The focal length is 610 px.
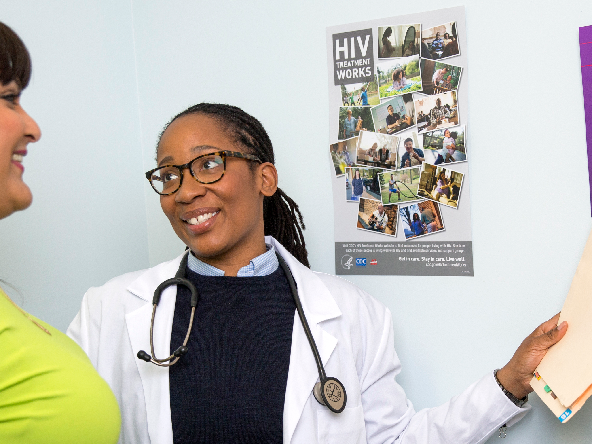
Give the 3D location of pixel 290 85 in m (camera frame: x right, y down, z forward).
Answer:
(-0.01, -0.33, 1.52)

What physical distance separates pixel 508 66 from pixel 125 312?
941mm

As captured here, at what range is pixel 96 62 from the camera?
1.62 metres

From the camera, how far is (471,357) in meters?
1.33

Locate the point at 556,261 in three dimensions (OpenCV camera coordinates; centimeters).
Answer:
(54, 8, 124)

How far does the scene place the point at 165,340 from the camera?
1.20 m

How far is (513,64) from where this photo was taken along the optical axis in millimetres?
1272

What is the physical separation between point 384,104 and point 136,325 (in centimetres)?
72

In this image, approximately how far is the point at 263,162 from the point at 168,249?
20.3 inches

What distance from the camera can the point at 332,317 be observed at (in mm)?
1228

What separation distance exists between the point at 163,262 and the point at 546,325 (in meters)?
0.83

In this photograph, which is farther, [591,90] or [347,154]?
[347,154]

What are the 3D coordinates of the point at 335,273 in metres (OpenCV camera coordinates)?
(0.10, 0.13, 1.49)

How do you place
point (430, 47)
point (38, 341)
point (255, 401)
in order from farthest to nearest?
point (430, 47)
point (255, 401)
point (38, 341)

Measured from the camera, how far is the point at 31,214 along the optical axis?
4.64ft

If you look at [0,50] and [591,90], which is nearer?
[0,50]

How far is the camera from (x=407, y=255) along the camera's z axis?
1390mm

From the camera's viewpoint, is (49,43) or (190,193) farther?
(49,43)

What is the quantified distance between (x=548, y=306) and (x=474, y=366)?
0.69 feet

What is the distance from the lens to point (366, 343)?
4.20 feet

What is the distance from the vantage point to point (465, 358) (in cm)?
133

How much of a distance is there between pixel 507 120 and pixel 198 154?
65cm

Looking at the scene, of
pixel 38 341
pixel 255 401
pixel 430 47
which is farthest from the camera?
pixel 430 47
